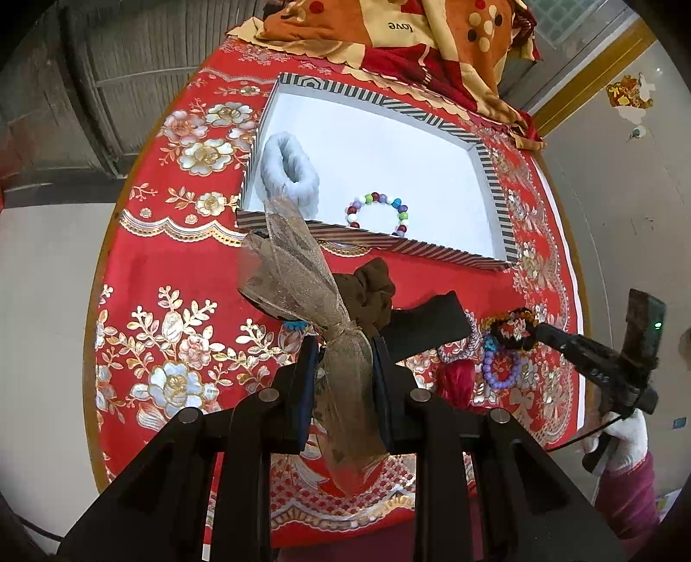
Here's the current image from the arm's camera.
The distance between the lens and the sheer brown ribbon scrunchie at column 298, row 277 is 105 millimeters.
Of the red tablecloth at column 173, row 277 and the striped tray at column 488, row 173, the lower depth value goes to the red tablecloth.
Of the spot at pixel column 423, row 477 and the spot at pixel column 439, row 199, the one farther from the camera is the spot at pixel column 439, row 199.
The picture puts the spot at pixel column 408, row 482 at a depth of 211 millimeters.
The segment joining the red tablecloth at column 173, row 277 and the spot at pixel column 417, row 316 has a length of 222 millimeters.
